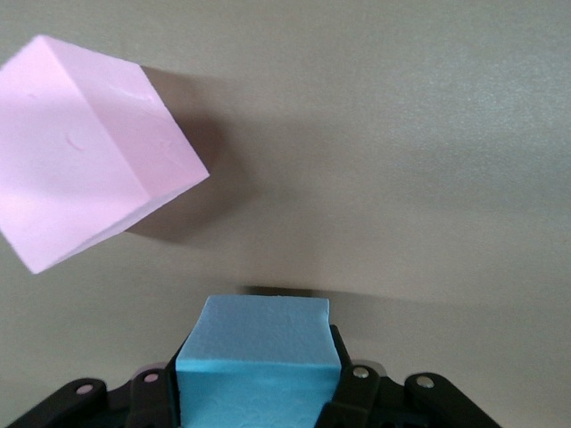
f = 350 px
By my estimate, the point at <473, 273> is 16.9 cm from the camera.
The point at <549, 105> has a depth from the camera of 14.8 cm.
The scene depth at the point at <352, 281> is 17.8 cm.
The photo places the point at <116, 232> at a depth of 16.2 cm.
